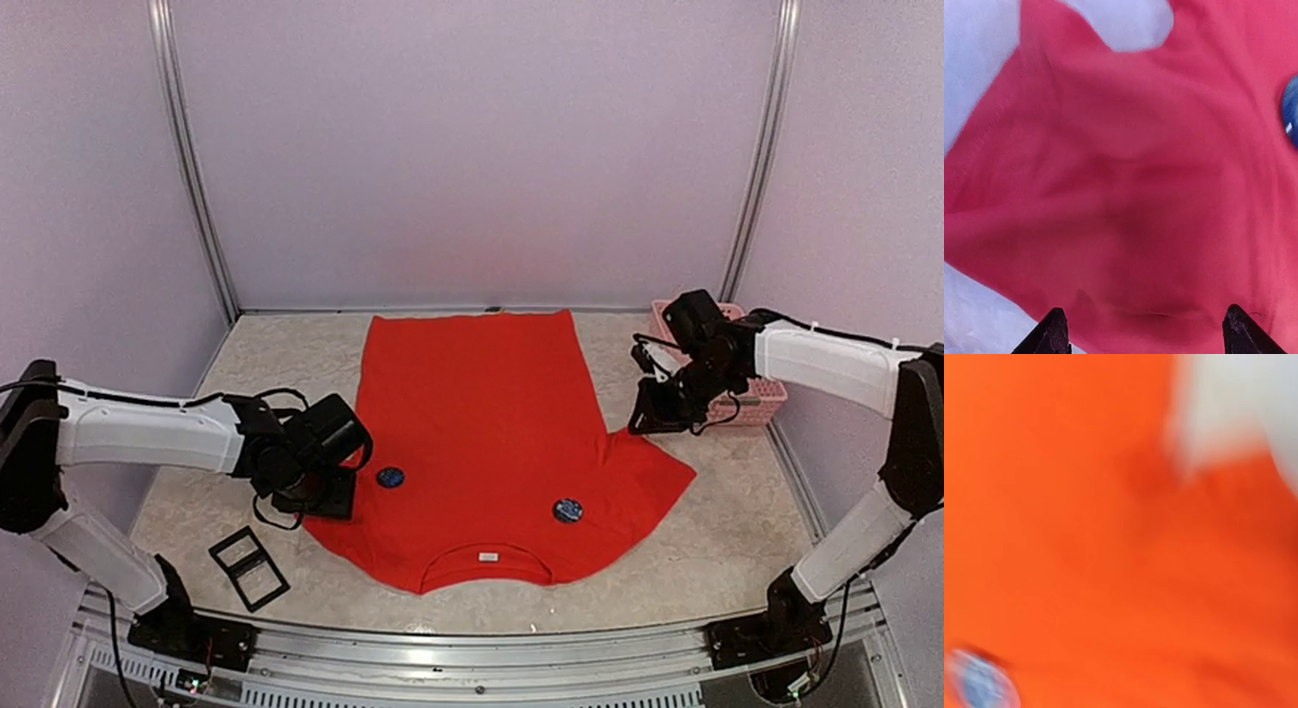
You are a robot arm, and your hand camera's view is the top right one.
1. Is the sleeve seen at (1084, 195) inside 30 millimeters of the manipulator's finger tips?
no
